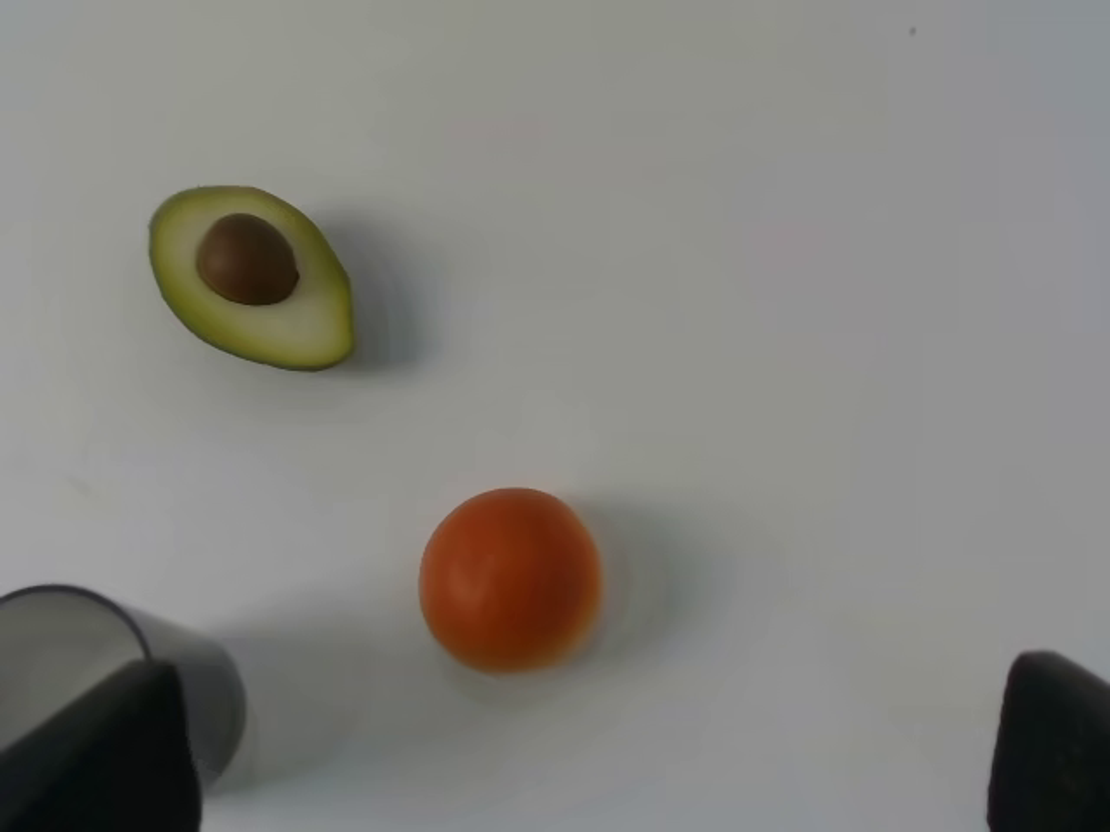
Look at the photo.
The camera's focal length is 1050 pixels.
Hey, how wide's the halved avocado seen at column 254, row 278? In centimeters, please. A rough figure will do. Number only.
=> 7
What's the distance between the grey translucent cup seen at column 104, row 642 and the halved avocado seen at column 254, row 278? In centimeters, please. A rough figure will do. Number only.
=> 15
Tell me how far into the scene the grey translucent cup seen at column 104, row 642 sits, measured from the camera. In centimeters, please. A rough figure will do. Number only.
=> 34
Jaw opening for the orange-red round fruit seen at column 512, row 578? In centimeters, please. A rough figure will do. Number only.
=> 7
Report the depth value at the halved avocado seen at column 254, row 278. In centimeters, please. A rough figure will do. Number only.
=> 41
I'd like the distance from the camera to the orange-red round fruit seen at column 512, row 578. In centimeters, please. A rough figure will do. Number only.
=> 36
